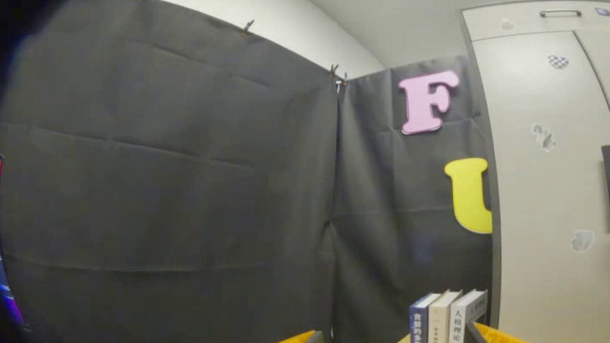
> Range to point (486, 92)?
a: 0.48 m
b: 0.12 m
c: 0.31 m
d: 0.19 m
a
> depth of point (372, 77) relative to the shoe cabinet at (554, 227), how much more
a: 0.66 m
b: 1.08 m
b
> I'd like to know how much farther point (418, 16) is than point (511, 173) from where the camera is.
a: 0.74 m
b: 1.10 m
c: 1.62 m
c
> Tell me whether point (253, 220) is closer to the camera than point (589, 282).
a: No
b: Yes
a
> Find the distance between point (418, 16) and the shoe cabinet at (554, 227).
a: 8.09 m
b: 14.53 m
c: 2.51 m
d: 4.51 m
c
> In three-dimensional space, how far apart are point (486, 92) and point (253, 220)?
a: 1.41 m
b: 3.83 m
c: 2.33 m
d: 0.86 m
d
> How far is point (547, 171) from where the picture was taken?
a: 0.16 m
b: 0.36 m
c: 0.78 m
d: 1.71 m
b
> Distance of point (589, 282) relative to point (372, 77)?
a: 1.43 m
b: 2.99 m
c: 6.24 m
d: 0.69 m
a
